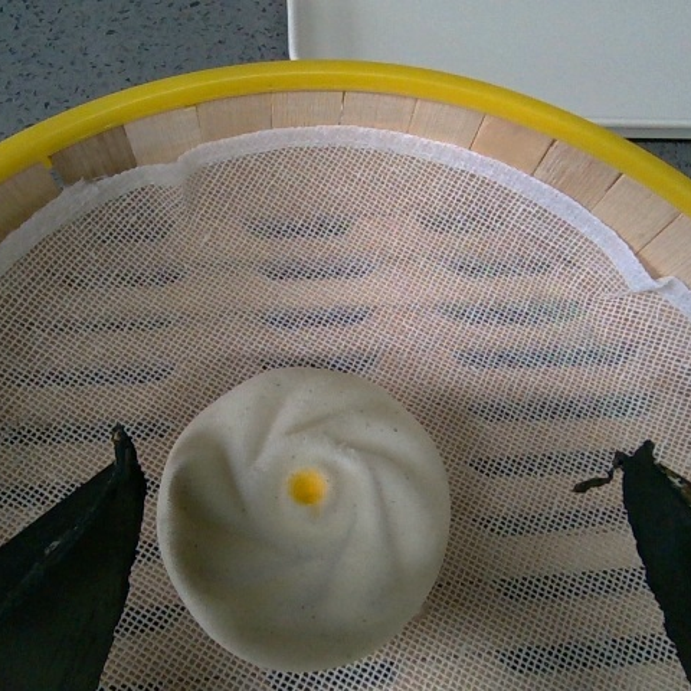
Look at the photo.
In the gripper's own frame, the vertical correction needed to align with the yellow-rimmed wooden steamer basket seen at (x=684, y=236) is 1.1 inches up.
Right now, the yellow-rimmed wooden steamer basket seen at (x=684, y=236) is 3.6 inches from the gripper tips.
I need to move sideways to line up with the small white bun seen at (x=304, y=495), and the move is 0.5 inches left.
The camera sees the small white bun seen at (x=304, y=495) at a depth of 3.7 inches.
